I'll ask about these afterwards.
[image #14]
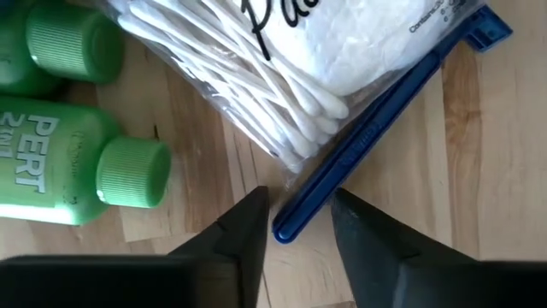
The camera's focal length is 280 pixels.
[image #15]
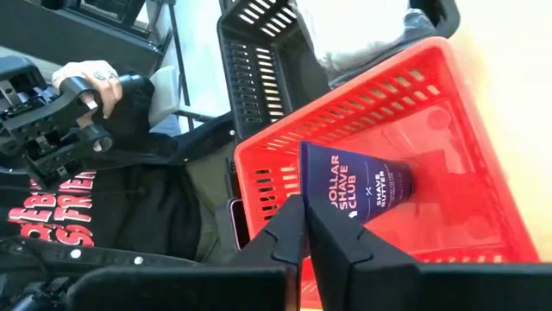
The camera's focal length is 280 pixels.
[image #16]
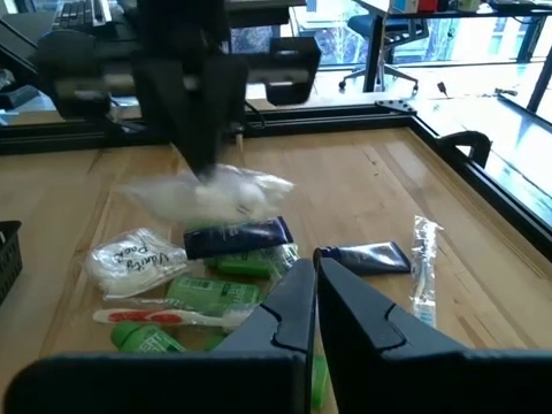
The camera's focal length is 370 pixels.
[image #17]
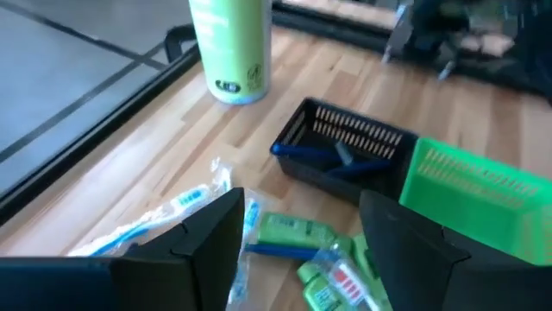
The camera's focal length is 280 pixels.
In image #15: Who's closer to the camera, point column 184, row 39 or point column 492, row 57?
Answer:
Point column 492, row 57.
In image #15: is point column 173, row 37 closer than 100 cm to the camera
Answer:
No.
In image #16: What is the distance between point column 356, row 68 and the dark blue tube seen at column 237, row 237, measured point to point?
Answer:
349.4 cm.
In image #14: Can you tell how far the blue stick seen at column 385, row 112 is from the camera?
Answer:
9.4 cm.
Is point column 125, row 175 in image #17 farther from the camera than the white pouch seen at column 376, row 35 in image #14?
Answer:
Yes.
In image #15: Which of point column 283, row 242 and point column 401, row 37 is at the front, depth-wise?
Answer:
Point column 283, row 242.
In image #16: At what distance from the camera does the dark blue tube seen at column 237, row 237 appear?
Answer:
35.4 cm.
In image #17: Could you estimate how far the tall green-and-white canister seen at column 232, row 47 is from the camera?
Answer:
37.2 cm.
